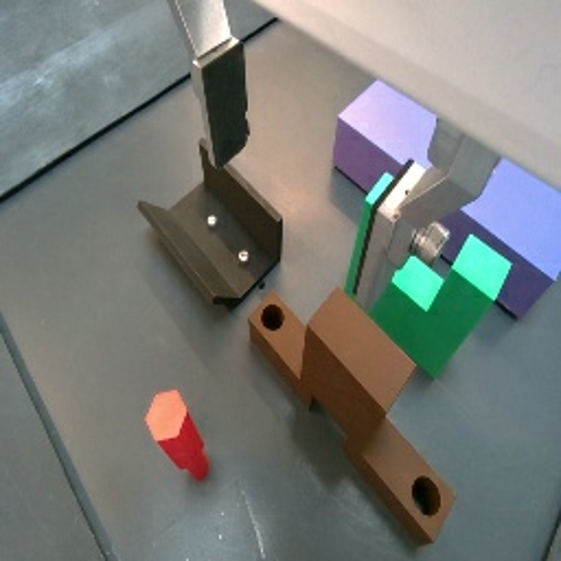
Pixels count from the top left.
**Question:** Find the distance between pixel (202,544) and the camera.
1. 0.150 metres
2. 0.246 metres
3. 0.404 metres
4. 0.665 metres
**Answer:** 2. 0.246 metres

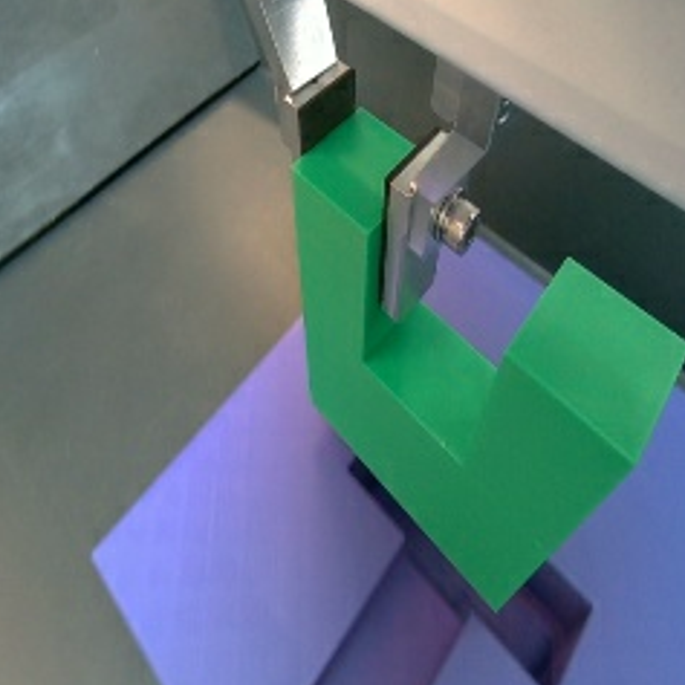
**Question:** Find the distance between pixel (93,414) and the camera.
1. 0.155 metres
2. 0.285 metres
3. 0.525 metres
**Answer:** 2. 0.285 metres

